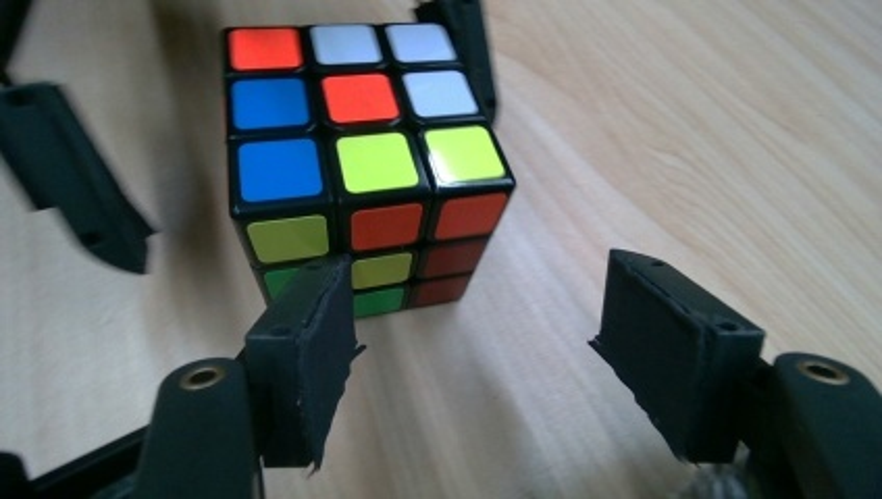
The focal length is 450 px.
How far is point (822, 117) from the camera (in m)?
0.218
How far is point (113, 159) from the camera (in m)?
0.148
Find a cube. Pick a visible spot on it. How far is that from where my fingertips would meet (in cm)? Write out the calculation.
Where the fingertips would meet: at (475, 284), depth ≈ 11.2 cm
Cube: at (369, 171), depth ≈ 7.6 cm
Ahead = object depth - fingertip depth = 7.6 - 11.2 = -3.6 cm
Right of the fingertips ≈ -2.1 cm
Down from the fingertips ≈ -2.2 cm
Total distance = sqrt(ahead^2 + right^2 + down^2) = sqrt((-3.6)^2 + (-2.1)^2 + (-2.2)^2) = 4.7 cm
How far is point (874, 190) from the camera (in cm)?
19.7
